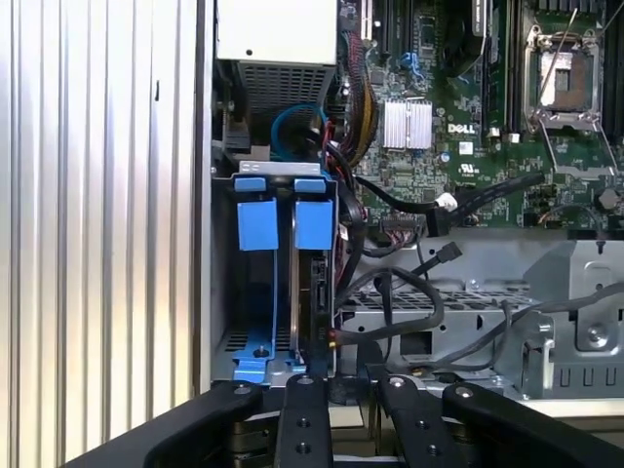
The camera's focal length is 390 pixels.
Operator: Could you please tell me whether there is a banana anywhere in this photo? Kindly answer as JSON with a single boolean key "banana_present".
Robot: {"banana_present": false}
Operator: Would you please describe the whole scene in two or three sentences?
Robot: The camera looks down into an opened Dell computer, with a green circuit board at the upper right and bright blue plastic parts in a bay near the middle. Dark cables run across the metal chassis, and a ridged, shiny metal surface fills the left side. The black fingers of a gripper reach in from the bottom edge.
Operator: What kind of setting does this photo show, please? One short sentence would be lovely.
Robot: It shows the inside of an open computer case, beside a ridged metallic surface.
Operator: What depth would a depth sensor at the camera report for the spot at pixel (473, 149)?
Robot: approx. 36.0 cm
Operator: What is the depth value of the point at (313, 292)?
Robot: approx. 21.9 cm
